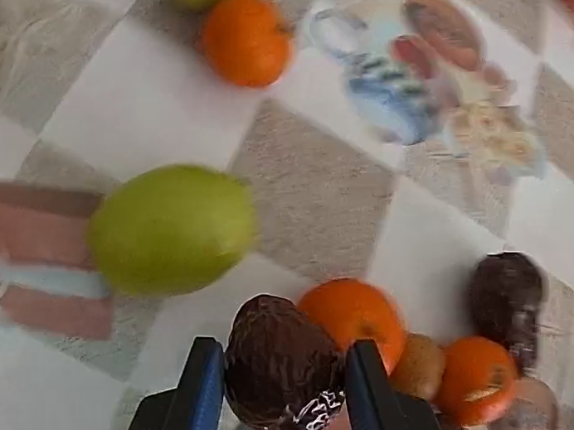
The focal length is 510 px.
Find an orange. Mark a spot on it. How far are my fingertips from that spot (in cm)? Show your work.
Where the fingertips would meet: pixel (277, 350), depth ≈ 13.1 cm
Orange: pixel (247, 39), depth ≈ 16.7 cm
Ahead = object depth − fingertip depth = 16.7 − 13.1 = 3.6 cm
Right of the fingertips ≈ -1.0 cm
Down from the fingertips ≈ -9.6 cm
Total distance = √(ahead² + right² + down²) = √(3.6² + (-1.0)² + (-9.6)²) = 10.3 cm
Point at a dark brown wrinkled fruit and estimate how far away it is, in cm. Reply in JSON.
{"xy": [283, 369], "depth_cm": 10.9}
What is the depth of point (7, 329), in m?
0.143
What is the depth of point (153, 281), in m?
0.139
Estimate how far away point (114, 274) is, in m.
0.139
